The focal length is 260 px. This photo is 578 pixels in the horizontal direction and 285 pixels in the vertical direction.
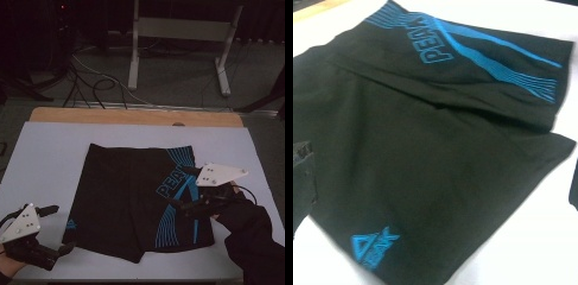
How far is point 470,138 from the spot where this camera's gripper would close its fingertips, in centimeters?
14.4

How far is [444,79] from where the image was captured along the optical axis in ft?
1.03

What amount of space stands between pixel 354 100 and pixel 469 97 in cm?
12.7

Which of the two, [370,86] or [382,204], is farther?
[370,86]

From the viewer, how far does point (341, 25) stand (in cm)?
43.2

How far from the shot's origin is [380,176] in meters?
0.22

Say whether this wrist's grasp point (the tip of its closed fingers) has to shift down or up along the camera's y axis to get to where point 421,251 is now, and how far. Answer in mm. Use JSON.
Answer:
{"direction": "down", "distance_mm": 66}

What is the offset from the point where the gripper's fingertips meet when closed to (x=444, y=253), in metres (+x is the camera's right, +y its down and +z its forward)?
(0.004, 0.068, 0.063)

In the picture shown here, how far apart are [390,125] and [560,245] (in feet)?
0.59

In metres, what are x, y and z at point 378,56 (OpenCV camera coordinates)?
(-0.079, -0.118, 0.348)

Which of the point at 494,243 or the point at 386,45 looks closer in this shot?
the point at 494,243

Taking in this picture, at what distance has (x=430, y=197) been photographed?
0.21 meters

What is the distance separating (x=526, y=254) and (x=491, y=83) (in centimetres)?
18.1

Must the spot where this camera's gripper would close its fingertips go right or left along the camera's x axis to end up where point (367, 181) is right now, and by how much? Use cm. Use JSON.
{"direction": "left", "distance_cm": 6.0}

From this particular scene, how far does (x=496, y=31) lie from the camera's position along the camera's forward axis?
41.7 centimetres

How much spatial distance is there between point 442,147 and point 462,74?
0.394 ft

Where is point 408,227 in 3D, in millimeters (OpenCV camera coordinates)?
(-20, 61, 186)

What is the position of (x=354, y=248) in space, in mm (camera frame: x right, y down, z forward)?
(-57, 74, 175)

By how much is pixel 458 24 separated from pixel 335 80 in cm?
23.7

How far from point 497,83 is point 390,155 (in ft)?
0.48

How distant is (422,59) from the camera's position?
1.149 ft

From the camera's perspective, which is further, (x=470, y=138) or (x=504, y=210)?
(x=470, y=138)

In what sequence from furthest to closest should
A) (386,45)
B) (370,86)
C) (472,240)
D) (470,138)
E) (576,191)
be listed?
(386,45), (370,86), (470,138), (472,240), (576,191)

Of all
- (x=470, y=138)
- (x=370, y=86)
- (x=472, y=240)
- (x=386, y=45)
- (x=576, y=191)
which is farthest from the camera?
(x=386, y=45)

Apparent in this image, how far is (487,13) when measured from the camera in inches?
18.83

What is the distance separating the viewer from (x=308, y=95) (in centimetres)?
28.7

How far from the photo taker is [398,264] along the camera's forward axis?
16.3 centimetres
